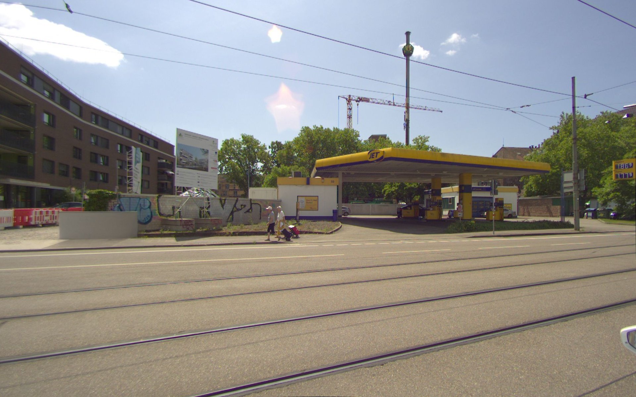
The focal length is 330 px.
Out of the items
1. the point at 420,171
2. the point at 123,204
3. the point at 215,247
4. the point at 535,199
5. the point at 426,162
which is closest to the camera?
the point at 215,247

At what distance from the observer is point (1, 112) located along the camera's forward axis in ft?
109

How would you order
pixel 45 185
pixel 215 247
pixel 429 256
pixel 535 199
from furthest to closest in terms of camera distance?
pixel 535 199, pixel 45 185, pixel 215 247, pixel 429 256

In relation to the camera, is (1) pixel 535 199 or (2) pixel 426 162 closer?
(2) pixel 426 162

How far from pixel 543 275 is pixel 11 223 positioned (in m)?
25.9

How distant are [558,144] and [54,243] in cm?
6887

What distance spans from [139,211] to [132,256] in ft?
28.9

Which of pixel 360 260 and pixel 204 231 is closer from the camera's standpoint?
pixel 360 260

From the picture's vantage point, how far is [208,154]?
19466 millimetres

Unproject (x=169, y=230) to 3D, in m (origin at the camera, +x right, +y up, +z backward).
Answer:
(-7.47, -1.42, -16.10)

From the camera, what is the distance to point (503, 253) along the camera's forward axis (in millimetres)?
10439

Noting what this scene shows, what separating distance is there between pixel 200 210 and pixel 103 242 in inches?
301

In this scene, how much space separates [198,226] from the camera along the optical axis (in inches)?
706

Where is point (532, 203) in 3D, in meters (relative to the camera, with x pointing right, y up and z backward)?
(37.81, -0.41, -58.28)

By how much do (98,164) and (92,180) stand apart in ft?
10.3

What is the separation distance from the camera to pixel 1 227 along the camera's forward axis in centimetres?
1778

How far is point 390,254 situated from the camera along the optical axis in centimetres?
989

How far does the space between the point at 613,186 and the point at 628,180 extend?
1.81m

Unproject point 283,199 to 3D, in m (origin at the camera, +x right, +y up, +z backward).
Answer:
(-3.20, 0.10, -28.02)

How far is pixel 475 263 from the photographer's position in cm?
859

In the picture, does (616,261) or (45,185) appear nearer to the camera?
(616,261)

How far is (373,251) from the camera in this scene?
10648 millimetres

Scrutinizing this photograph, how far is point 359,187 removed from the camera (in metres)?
67.7
